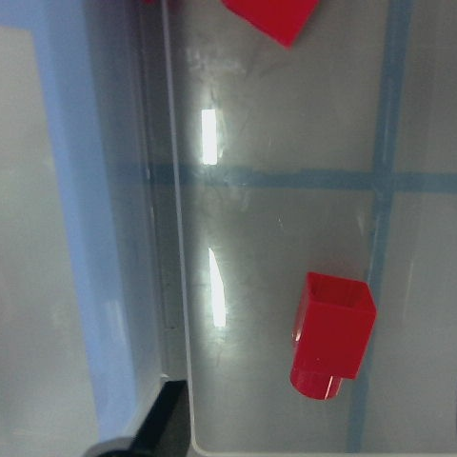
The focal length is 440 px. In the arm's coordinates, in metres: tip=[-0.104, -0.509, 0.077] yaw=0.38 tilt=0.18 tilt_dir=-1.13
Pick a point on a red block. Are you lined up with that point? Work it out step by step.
Red block: at (333, 333)
Spot straight below the gripper: (313, 335)
Offset right in the picture ≈ 0.009 m
Offset up in the picture ≈ 0.001 m
Picture right, in the arm's axes = (cos(yaw), sin(yaw)) = (cos(0.38), sin(0.38)) = (0.929, 0.371)
Picture up, in the arm's axes = (-sin(yaw), cos(yaw)) = (-0.371, 0.929)
Move = offset right · picture right + offset up · picture up = 0.009 · (0.929, 0.371) + 0.001 · (-0.371, 0.929) = (0.008, 0.004) m
New position = tip + move = (-0.104, -0.509) + (0.008, 0.004) = (-0.096, -0.505) m
Length of the move = √(0.008² + 0.004²) = 0.009 m
Lined up (within 0.02 m)? 0.009 < 0.02, so yes
